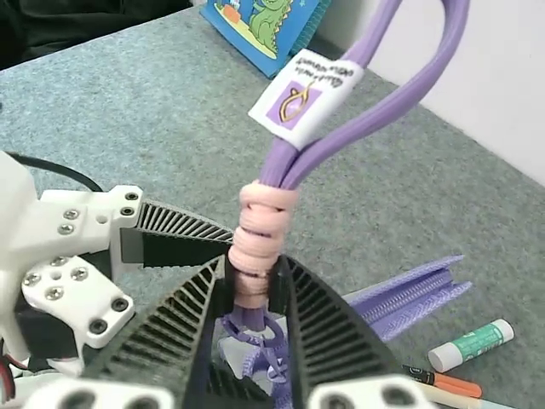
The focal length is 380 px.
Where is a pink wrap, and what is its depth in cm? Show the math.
Location: (255, 247)
Endpoints: (233, 239), (281, 252)
Size in the image = √((281 - 233)² + (252 - 239)²) = 50 px
True size ≈ 1.6 cm
Depth = focal length · true size / size in the image = 380 · 1.6 / 50 = 12.2 cm
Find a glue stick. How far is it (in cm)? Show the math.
Location: (473, 344)
Endpoints: (430, 364), (511, 327)
Size in the image = √((511 - 430)² + (364 - 327)²) = 89 px
True size ≈ 8.6 cm
Depth = focal length · true size / size in the image = 380 · 8.6 / 89 = 36.7 cm
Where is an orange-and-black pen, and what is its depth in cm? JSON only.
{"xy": [443, 380], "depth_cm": 33.7}
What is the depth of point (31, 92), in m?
0.564
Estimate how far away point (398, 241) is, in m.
0.434
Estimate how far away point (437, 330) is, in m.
0.374
